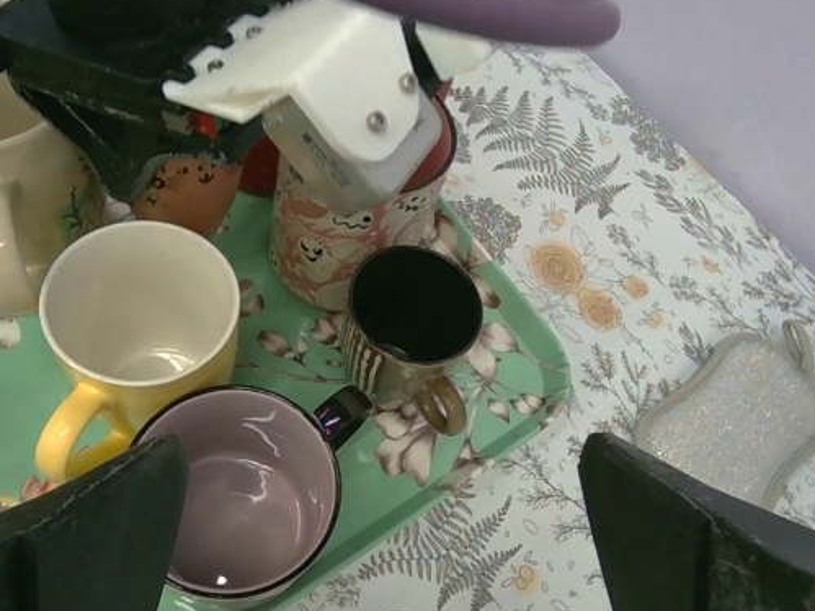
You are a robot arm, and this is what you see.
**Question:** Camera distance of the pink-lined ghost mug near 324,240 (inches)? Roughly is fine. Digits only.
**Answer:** 14

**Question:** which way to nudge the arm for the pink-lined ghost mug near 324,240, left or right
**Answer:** left

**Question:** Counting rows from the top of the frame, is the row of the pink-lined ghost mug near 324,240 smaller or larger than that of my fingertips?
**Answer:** smaller

